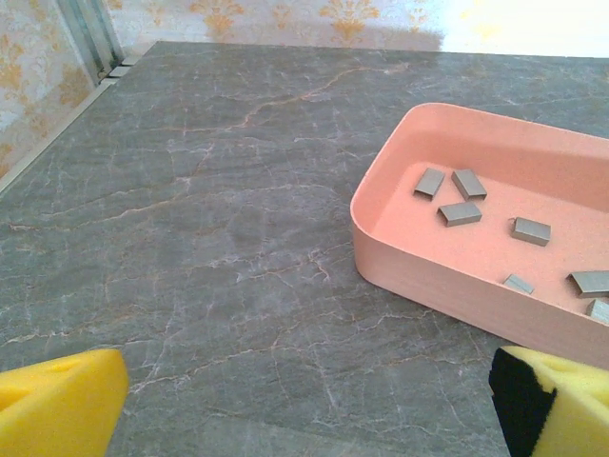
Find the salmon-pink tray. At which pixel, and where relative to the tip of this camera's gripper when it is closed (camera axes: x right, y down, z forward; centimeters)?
(419, 276), offset (5.3, -1.3, 7.7)

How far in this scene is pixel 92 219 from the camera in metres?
0.241

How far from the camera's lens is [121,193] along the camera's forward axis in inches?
10.15

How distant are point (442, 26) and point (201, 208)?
32.3 cm

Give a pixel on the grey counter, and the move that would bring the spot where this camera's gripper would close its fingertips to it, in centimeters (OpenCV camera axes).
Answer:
(209, 238), offset (-5.6, -2.9, 13.4)

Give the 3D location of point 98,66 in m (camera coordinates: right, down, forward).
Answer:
(-0.238, -0.193, 0.439)

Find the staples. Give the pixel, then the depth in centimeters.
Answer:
(460, 211), 22.8 centimeters

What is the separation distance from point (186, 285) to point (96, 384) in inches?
4.80

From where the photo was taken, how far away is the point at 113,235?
0.231 metres

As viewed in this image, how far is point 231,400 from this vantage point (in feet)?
0.536

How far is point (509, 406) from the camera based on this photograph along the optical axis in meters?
0.085

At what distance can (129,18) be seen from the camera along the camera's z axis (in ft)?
1.403

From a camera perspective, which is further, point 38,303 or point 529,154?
point 529,154

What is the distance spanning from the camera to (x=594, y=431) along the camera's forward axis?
61 mm

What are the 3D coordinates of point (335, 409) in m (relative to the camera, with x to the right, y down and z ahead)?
(0.015, 0.077, 0.160)

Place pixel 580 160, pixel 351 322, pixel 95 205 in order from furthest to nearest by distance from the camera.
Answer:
pixel 95 205 > pixel 580 160 > pixel 351 322

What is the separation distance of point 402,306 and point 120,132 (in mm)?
263

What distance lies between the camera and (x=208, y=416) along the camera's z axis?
15.9cm

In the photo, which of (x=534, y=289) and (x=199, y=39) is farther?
(x=199, y=39)

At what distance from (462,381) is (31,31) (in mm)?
470
